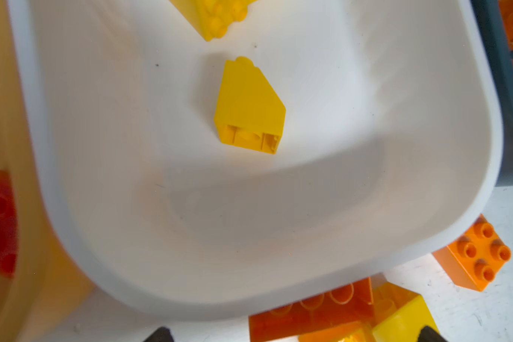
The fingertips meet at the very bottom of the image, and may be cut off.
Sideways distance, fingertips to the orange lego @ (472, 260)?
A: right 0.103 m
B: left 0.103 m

A

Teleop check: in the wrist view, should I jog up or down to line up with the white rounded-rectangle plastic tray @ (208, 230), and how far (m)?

up 0.010 m

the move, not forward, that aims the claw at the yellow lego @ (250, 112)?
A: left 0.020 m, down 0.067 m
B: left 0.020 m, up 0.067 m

B

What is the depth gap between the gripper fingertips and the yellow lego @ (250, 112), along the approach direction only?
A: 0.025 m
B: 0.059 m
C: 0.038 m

B

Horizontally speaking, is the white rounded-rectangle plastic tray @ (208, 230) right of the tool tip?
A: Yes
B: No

B

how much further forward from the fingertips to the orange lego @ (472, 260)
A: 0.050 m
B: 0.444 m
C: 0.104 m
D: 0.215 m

A

